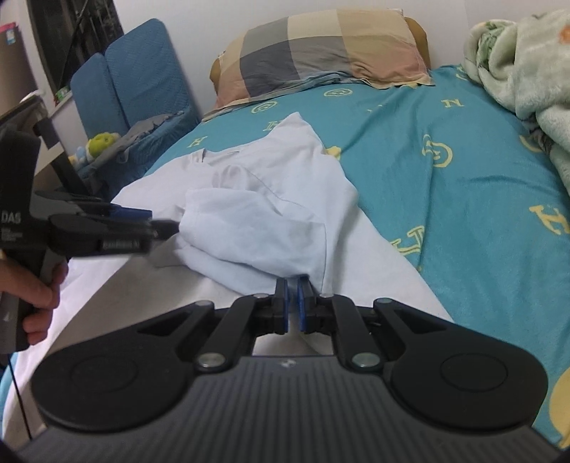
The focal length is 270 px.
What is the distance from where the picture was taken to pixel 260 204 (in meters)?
0.180

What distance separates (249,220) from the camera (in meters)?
0.177

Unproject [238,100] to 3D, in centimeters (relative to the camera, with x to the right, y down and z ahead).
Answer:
(-15.1, -35.7, 72.3)

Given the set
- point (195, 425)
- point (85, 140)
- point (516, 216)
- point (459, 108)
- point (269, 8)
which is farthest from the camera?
point (85, 140)

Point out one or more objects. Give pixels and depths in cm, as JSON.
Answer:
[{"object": "teal bedsheet", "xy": [463, 160], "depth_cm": 28.7}, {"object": "blue chair", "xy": [143, 82], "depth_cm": 98.4}, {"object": "folded sleeve", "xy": [249, 228], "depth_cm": 17.4}, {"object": "soft toy", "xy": [102, 142], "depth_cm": 88.7}]

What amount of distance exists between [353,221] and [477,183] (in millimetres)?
188

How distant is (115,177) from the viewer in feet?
2.795

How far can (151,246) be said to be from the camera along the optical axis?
0.203 metres

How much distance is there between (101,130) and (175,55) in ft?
1.783

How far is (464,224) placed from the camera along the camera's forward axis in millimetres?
214

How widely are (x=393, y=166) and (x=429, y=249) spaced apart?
0.435 feet

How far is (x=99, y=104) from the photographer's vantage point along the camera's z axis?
0.988 m

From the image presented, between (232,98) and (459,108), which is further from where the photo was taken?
(232,98)

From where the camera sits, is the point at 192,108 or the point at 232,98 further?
the point at 192,108

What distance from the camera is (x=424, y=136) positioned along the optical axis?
14.02 inches

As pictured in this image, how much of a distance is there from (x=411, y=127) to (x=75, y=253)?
45.5 centimetres

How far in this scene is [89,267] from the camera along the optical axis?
0.275 meters

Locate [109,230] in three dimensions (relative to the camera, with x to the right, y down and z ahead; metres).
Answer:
(-0.129, 0.007, 0.158)
